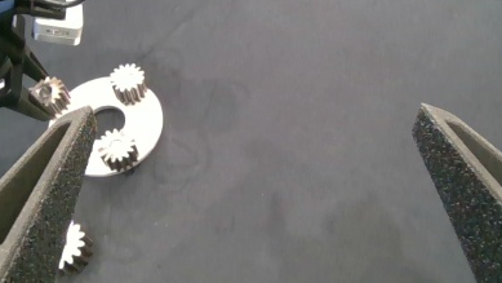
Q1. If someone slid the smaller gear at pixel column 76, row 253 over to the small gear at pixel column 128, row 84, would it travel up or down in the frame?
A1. up

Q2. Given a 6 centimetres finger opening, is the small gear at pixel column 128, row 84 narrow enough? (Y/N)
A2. Y

